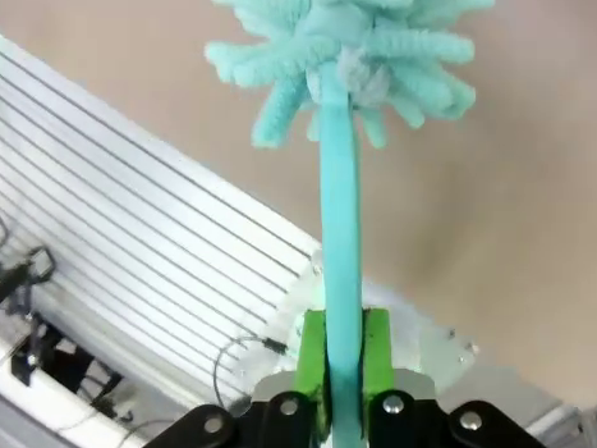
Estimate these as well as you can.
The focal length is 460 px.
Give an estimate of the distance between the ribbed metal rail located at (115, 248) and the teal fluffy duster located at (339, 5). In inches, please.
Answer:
~22.1 in
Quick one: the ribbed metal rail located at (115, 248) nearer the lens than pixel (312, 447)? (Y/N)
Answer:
N
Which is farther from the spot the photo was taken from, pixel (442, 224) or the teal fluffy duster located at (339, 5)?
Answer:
pixel (442, 224)
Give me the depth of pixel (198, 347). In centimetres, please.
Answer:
~63.8 cm
